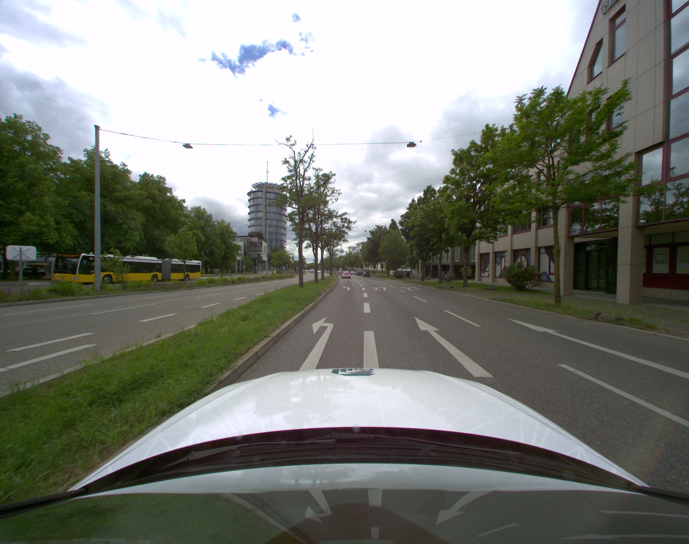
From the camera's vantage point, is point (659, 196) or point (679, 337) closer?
point (679, 337)

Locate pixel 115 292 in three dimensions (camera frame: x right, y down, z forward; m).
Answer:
(-15.54, 1.43, 17.14)

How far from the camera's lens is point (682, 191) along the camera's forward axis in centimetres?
988

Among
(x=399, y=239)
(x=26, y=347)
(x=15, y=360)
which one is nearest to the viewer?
(x=15, y=360)

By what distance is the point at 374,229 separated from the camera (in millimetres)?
58270

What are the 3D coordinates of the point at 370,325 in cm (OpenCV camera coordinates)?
(57, 150, 707)

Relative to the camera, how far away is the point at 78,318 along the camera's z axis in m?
8.42

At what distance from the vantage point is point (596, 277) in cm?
1894

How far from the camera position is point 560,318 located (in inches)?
321

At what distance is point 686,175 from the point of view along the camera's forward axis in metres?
9.73

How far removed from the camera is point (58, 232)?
24979 mm

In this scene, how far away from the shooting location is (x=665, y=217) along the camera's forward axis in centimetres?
1045

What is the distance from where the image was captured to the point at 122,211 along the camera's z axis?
31.7m

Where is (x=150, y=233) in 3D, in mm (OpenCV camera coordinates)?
(-27632, -5014, 35875)

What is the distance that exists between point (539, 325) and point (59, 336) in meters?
11.9

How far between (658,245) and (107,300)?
98.6 feet

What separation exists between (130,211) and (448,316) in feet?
129

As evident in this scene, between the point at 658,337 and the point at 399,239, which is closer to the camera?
the point at 658,337

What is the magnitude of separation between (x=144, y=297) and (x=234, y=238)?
2204 inches

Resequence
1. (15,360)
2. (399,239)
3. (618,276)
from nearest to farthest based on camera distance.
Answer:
(15,360) → (618,276) → (399,239)

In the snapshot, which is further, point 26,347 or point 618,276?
point 618,276

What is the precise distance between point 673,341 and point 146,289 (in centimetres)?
2622

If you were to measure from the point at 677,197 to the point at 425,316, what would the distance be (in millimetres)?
11224
